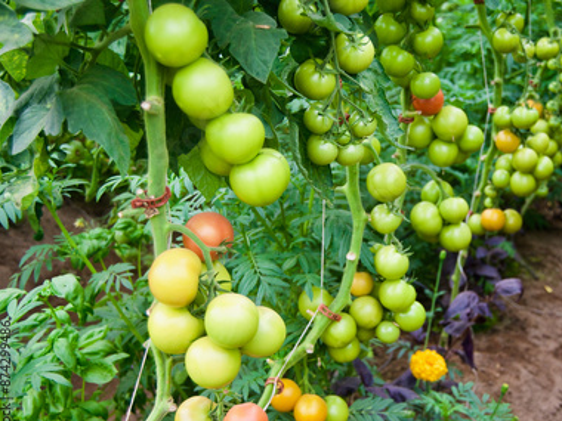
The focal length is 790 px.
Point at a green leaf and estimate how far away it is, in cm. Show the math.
Location: (96, 121)
Opposite edges: (70, 89), (129, 161)
Span in pixels = √((129 - 70)² + (161 - 89)²) = 93 px
Actual span ≈ 8.5 cm
Distance from the camera = focal length × actual span / span in pixels = 790 × 8.5 / 93 = 72.2 cm
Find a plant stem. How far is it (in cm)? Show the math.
Location: (339, 296)
Opposite edges: (265, 405), (357, 166)
Span in pixels = √((357 - 265)² + (405 - 166)²) = 256 px
Actual span ≈ 34.1 cm
Distance from the camera = focal length × actual span / span in pixels = 790 × 34.1 / 256 = 105.2 cm
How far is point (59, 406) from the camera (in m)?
1.13
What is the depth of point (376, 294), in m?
1.16
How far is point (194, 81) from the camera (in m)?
0.70
